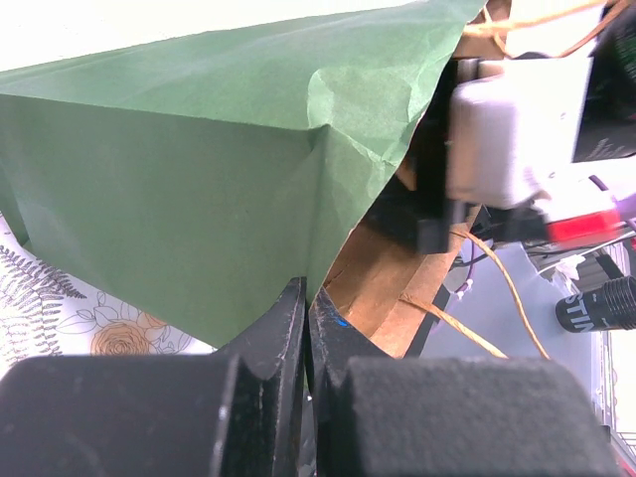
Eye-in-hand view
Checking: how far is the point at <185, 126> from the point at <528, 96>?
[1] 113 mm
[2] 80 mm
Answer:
[1]
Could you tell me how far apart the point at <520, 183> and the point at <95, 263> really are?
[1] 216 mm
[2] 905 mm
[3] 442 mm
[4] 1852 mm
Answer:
[1]
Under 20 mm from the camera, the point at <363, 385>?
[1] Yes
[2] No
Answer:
[2]
